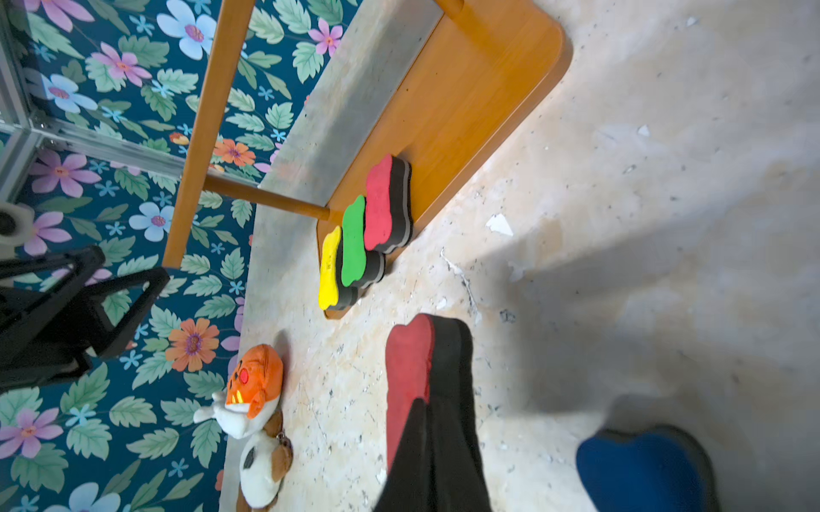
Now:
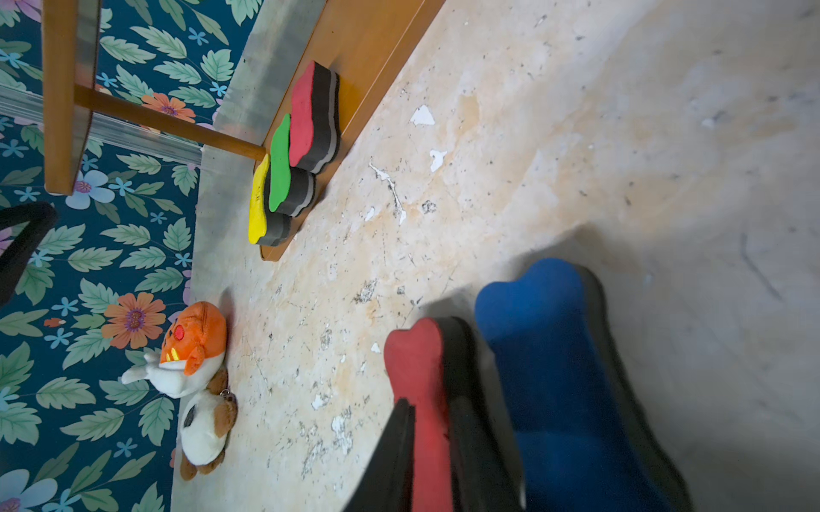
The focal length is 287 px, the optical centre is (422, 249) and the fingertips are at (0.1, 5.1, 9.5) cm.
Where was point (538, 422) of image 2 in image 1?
out of view
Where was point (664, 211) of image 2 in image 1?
[778, 401]
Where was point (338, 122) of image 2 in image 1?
[411, 210]
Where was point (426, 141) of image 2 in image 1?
[504, 250]
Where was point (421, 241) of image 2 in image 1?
[500, 348]
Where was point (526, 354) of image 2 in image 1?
out of view
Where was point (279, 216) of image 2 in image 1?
[349, 288]
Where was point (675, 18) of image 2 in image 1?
[781, 210]
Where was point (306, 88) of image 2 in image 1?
[384, 179]
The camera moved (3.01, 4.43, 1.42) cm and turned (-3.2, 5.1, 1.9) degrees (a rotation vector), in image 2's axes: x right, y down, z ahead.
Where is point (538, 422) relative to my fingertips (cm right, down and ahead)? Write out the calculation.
Match in image 1: out of view, so can't triangulate
Estimated depth ≈ 7.7 cm
Right of the camera ≈ 3.1 cm
Down from the camera ≈ 4.3 cm
Offset = (right, down, depth) - fingertips = (3.1, 4.3, 7.7) - (0.1, 5.1, 9.5) = (3.0, -0.8, -1.8) cm
Would closing now pinch that exact spot? maybe
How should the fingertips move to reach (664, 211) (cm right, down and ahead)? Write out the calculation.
Match in image 1: (778, 401)
Lens distortion: small
Without the rotation = (778, 401) rotated by (3.2, -5.1, -1.9) degrees = (716, 358)
Parallax in y = 358 - 211 = 147 px
Pixels from centre = 358 - 249 = 109 px
Depth = (focal length * move down - pixels from centre * move ahead) / parallax = (287 * 4.43 - 109 * 1.42) / 147 = (1271.41 - 154.78) / 147 = 1116.63 / 147 = 7.6 cm
Right of the camera = (x - centre x) * depth / focal length = (664 - 422) * 7.6 / 287 = 6.4 cm
Down from the camera = (y - centre y) * depth / focal length = (211 - 249) * 7.6 / 287 = -1.0 cm
Offset = (right, down, depth) - fingertips = (6.4, -1.0, 7.6) - (0.1, 5.1, 9.5) = (6.3, -6.1, -1.9) cm
Would closing now pinch that exact spot? no
